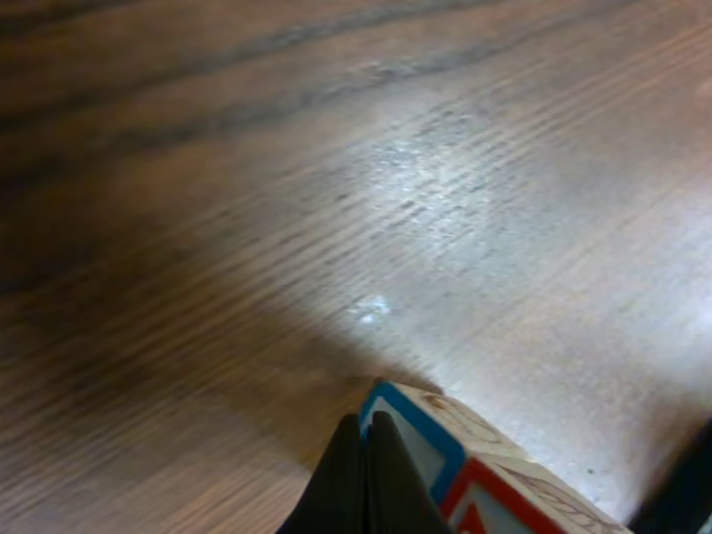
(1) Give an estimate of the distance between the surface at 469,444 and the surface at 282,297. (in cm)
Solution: ~5 centimeters
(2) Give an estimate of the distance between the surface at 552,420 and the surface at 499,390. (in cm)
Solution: ~5 centimeters
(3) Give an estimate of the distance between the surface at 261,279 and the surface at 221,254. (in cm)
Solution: ~1 centimeter
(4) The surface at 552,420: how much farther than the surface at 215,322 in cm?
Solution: ~9 centimeters
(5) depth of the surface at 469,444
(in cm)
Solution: ~9 centimeters
